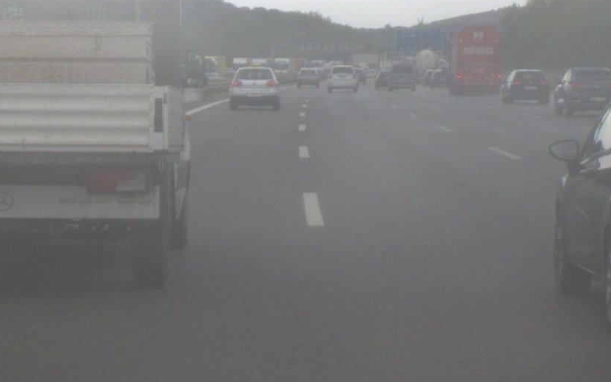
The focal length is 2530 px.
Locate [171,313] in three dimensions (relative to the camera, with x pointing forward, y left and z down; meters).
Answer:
(15.09, 0.80, 0.72)

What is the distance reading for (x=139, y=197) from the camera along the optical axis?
46.5ft

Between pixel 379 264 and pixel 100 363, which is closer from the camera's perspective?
pixel 100 363

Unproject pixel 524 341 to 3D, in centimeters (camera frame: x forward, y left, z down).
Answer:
(1410, -121, 83)

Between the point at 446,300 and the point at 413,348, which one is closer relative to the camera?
the point at 413,348

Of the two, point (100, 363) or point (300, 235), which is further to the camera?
point (300, 235)

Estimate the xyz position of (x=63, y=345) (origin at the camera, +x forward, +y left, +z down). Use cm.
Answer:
(1417, 135, 85)

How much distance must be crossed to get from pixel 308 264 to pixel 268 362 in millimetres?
6236

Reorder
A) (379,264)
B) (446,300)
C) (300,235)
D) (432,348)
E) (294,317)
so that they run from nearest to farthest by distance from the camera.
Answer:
(432,348)
(294,317)
(446,300)
(379,264)
(300,235)

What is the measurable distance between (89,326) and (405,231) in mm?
9185

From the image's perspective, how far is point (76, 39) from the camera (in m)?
15.8

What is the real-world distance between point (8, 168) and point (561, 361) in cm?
318

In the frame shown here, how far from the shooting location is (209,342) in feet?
46.3

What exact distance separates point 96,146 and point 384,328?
2.19 meters

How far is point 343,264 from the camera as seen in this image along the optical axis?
63.1ft

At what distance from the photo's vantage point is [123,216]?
14.2m

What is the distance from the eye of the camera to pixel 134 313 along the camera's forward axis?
1542 centimetres

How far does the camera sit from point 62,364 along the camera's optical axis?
1296 centimetres

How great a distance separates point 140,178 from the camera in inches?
546

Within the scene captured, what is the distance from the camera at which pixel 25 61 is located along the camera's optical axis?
15.8 meters

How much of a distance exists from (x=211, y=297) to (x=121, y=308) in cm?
243

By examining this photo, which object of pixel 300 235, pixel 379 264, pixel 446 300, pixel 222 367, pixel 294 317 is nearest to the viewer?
pixel 222 367

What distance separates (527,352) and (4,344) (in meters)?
2.82
